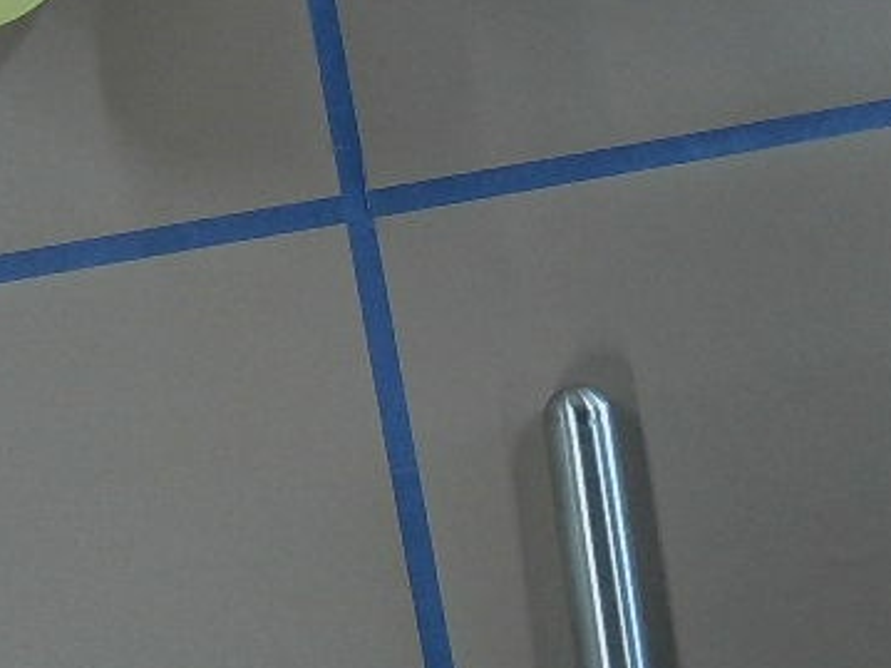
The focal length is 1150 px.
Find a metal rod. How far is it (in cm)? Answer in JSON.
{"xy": [586, 453], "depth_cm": 38.4}
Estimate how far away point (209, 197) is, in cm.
40.0
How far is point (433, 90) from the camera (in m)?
0.402
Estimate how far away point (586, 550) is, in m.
0.383
